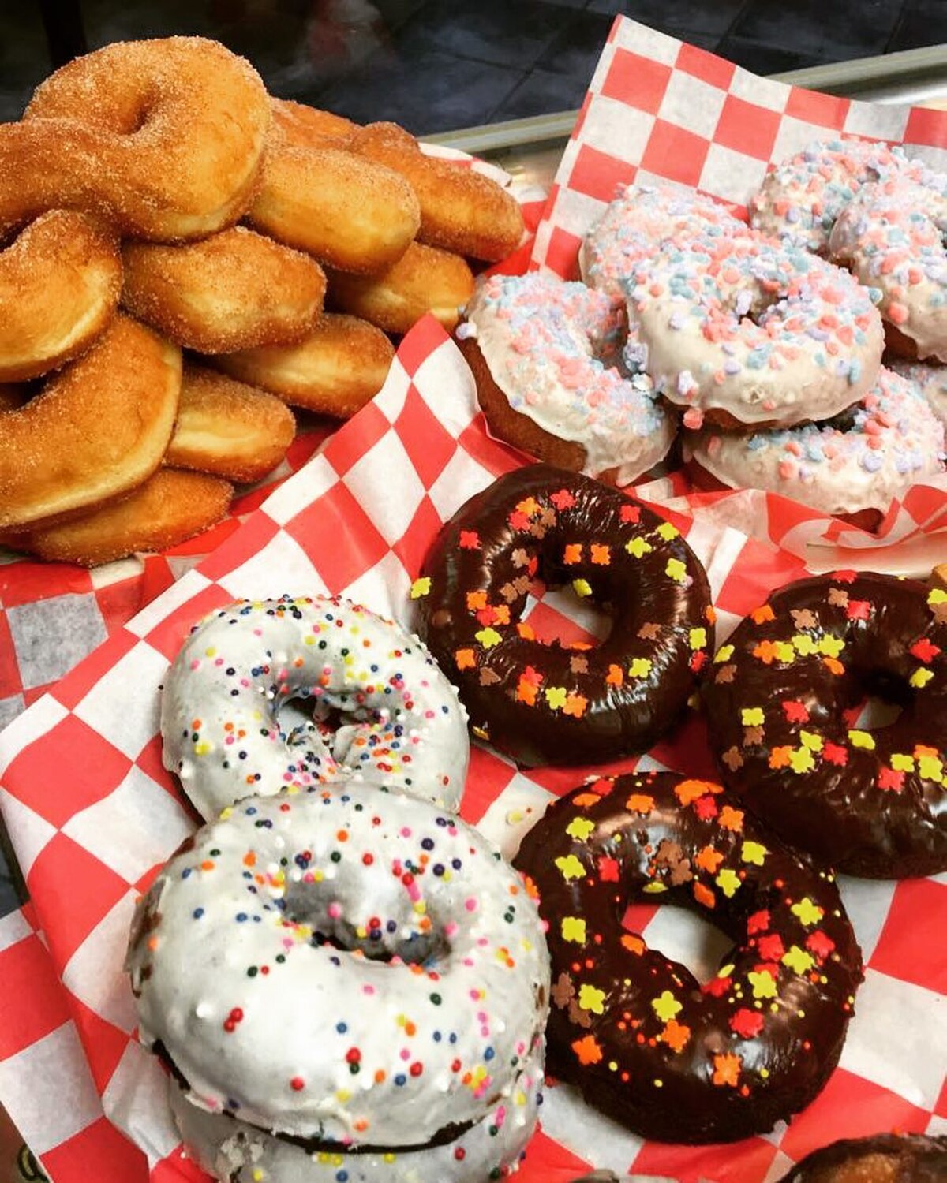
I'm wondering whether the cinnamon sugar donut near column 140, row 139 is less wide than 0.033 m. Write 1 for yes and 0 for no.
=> 0
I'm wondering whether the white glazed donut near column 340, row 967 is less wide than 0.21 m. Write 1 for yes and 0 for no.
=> 1
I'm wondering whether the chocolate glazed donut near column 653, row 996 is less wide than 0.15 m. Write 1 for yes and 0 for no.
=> 1
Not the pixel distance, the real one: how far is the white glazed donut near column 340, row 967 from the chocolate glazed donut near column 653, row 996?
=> They're about 0.091 m apart.
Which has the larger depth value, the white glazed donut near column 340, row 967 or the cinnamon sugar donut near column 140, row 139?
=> The cinnamon sugar donut is deeper.
